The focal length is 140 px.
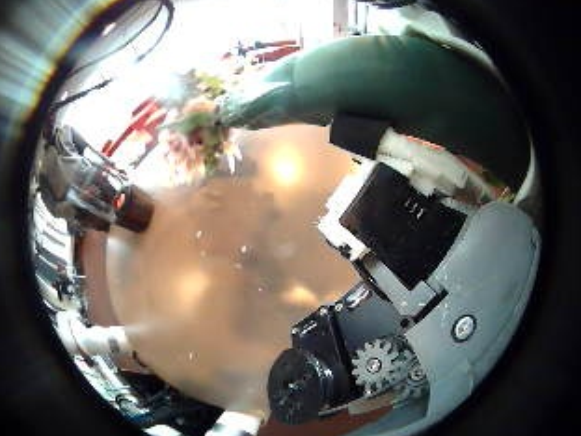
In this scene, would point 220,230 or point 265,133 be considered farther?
point 265,133

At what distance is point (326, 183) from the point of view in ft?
0.891

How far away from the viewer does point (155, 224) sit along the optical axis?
26.8 cm

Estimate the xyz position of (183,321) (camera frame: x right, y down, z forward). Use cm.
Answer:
(-21.2, 21.2, 19.4)

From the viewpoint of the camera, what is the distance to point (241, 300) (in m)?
0.211

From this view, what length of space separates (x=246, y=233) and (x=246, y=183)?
10.9cm

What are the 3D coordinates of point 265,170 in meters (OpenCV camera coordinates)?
(-0.054, -0.103, 0.292)

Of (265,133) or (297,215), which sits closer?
(297,215)

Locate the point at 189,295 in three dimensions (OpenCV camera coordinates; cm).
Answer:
(-19.6, 15.4, 21.3)

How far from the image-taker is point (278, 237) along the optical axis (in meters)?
0.243

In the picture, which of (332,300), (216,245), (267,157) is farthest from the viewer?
(267,157)

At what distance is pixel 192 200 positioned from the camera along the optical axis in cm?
28.1

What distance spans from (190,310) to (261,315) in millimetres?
146

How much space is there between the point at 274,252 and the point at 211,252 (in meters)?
0.124

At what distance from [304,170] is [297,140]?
96mm

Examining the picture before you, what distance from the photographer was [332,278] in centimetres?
21.5

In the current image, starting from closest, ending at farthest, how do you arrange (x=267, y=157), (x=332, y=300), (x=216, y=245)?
1. (x=332, y=300)
2. (x=216, y=245)
3. (x=267, y=157)

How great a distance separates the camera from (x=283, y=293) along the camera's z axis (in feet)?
0.696

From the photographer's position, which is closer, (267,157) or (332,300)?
(332,300)

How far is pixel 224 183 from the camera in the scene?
28.9 centimetres

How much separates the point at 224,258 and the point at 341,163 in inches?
12.10

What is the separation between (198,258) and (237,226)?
104mm

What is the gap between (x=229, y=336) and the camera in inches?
7.41
